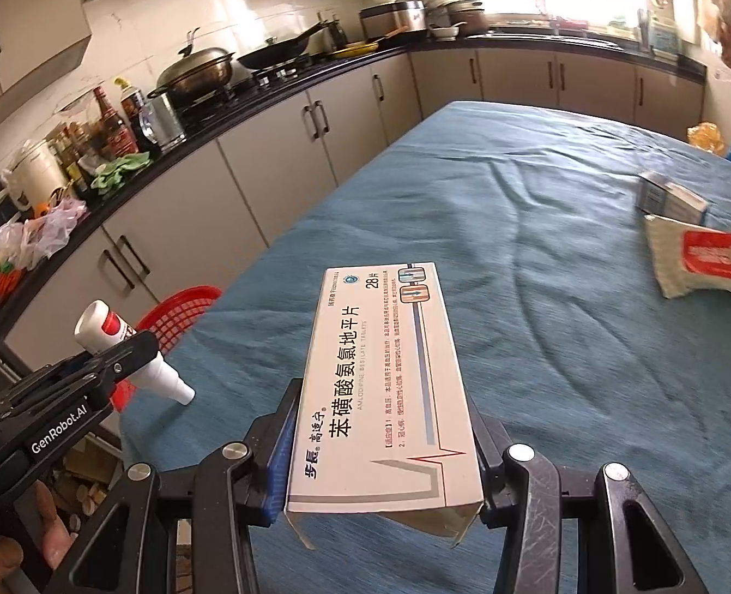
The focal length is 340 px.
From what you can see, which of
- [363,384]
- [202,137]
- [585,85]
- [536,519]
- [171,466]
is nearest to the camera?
[536,519]

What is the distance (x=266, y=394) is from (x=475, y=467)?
15.7 centimetres

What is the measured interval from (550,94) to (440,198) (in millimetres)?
1344

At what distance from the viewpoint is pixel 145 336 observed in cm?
16.6

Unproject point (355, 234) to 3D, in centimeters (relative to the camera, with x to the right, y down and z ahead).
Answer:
(-0.9, -5.6, 29.7)

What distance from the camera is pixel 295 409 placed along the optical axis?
0.321 feet

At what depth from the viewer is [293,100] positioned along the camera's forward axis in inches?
37.26

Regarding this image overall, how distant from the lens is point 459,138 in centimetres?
41.1

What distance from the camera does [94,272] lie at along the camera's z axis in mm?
604

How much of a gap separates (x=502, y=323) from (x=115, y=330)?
0.778 ft

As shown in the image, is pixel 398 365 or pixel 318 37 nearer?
pixel 398 365

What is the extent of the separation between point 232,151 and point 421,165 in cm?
69.6

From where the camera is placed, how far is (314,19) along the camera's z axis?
1.404 meters

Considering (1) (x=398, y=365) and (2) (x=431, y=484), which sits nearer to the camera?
(2) (x=431, y=484)

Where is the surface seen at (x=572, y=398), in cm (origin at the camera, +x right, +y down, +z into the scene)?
(11.3, 5.5, 15.1)

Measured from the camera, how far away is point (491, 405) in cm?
16.3

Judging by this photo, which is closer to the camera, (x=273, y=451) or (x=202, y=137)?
(x=273, y=451)

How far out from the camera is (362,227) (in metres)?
0.303

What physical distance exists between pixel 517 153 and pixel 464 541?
39.8cm

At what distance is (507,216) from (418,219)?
81 mm

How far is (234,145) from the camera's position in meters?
0.836

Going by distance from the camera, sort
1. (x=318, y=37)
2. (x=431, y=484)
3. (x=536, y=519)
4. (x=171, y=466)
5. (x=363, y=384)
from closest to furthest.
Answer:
(x=536, y=519) < (x=431, y=484) < (x=363, y=384) < (x=171, y=466) < (x=318, y=37)

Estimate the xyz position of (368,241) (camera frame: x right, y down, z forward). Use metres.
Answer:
(0.002, -0.047, 0.285)
